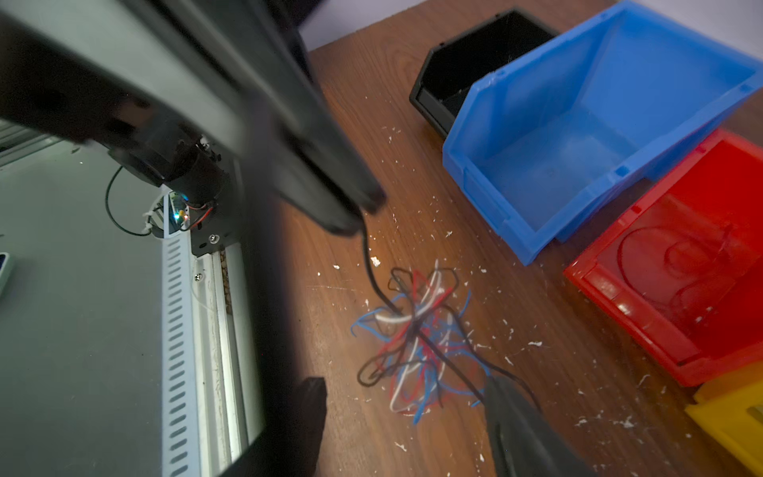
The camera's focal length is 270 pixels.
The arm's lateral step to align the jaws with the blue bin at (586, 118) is 261mm to the right.
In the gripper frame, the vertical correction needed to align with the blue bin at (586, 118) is 64mm up.
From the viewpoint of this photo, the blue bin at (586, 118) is 366mm away.
